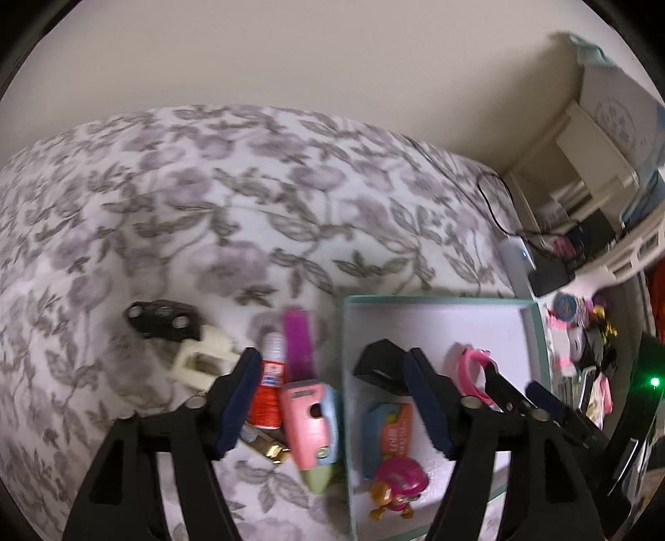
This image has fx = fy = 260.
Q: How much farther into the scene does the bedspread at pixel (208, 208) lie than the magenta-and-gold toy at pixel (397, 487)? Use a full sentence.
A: In this image, the bedspread at pixel (208, 208) is behind the magenta-and-gold toy at pixel (397, 487) by roughly 10.2 cm.
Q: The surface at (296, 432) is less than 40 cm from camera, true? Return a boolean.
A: true
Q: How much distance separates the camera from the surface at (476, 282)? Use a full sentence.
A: Judging by eye, the surface at (476, 282) is 29.1 cm from the camera.
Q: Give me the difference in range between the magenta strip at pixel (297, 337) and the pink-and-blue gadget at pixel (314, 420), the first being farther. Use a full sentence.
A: The depth of the magenta strip at pixel (297, 337) minus the depth of the pink-and-blue gadget at pixel (314, 420) comes out to 3.9 cm.
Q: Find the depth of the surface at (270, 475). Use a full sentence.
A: The picture puts the surface at (270, 475) at a depth of 16.2 cm.
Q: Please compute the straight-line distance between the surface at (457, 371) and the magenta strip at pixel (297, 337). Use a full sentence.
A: Going straight from the surface at (457, 371) to the magenta strip at pixel (297, 337) covers 16.4 cm.
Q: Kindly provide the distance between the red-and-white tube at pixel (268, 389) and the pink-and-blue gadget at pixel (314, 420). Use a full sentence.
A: The red-and-white tube at pixel (268, 389) and the pink-and-blue gadget at pixel (314, 420) sit about 4.1 cm from each other.
